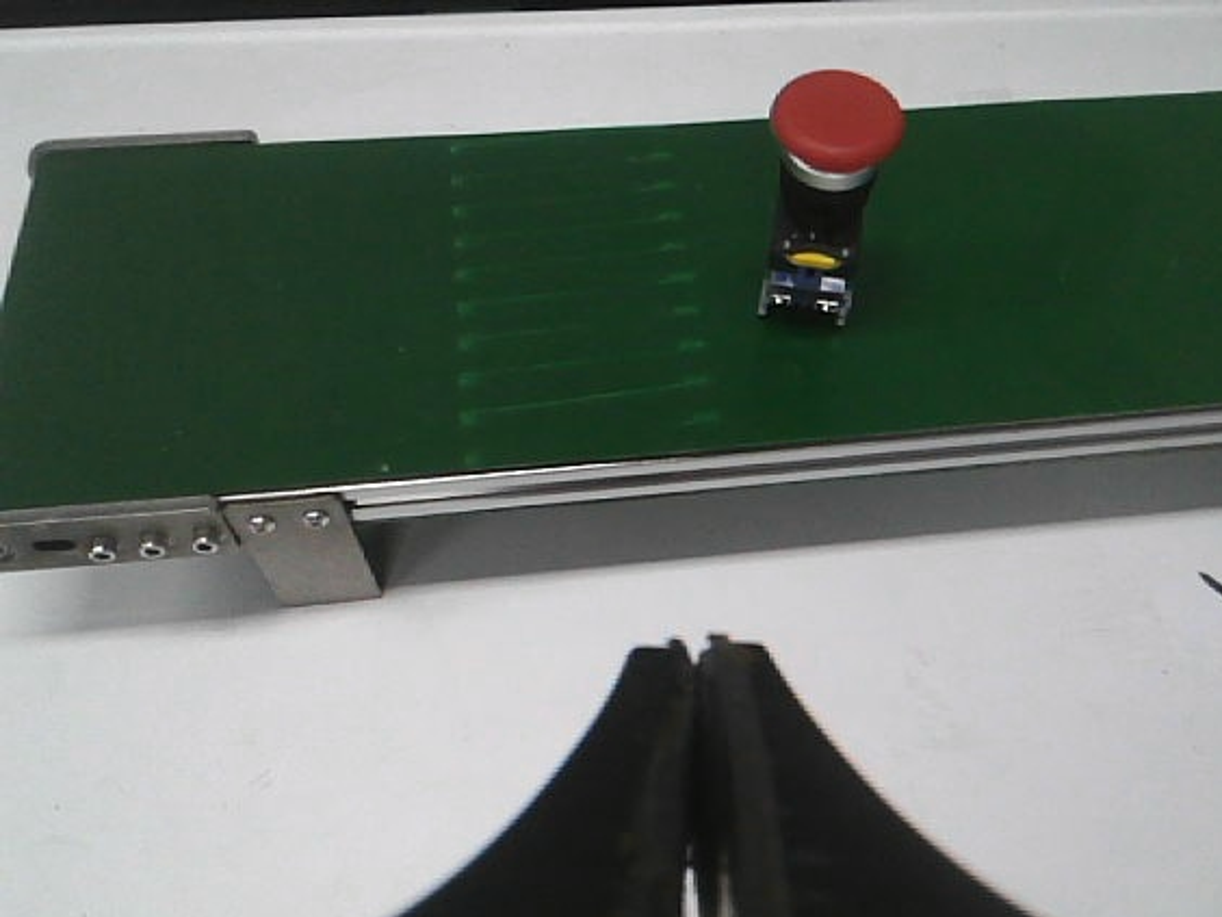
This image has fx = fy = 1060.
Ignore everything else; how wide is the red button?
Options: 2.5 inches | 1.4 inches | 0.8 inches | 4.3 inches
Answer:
1.4 inches
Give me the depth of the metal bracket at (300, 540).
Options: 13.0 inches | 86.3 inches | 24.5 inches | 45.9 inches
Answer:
13.0 inches
